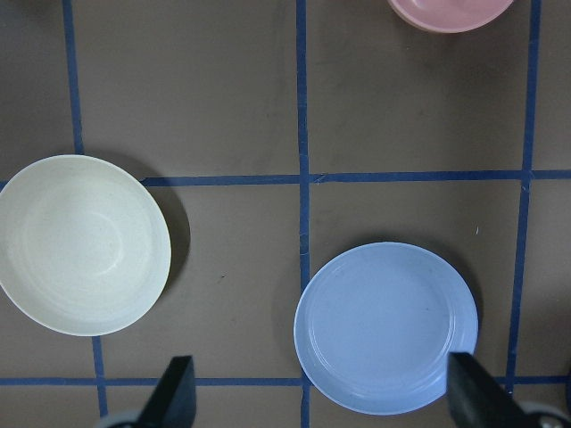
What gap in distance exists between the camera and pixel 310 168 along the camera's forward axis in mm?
455

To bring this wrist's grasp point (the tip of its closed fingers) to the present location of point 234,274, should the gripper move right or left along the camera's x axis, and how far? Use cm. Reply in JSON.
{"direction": "left", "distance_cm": 7.3}

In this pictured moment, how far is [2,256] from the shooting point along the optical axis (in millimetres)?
458

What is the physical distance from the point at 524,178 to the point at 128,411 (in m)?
0.533

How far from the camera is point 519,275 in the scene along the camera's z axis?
466 millimetres

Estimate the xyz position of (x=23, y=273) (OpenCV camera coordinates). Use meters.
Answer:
(-0.299, 0.067, 0.469)

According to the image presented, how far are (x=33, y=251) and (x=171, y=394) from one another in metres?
0.433

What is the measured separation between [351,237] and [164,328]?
242 millimetres

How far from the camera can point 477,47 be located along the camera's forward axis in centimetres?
43.1

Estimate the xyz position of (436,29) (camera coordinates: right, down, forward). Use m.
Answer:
(0.139, -0.172, 0.386)

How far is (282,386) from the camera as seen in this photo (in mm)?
494

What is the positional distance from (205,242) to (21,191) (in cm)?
20.4

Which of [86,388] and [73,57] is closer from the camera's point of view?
[73,57]

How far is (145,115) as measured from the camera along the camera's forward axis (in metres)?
0.451

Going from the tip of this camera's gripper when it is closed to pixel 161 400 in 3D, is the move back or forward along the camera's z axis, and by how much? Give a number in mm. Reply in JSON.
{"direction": "back", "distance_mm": 43}

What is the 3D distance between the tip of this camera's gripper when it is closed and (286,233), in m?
0.309

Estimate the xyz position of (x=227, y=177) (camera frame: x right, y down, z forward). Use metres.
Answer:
(-0.067, -0.040, 0.459)

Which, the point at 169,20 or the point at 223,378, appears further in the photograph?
the point at 223,378

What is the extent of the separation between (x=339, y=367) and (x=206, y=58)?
1.238 ft

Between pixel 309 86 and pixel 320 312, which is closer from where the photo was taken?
pixel 309 86

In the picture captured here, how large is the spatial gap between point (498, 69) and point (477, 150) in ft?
0.279

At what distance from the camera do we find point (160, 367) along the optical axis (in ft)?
1.623

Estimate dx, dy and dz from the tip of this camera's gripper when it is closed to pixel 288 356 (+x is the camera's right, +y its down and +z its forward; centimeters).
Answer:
(-1.0, 11.0, 32.8)

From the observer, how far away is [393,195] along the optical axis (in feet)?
1.498

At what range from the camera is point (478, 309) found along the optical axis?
47.3 centimetres
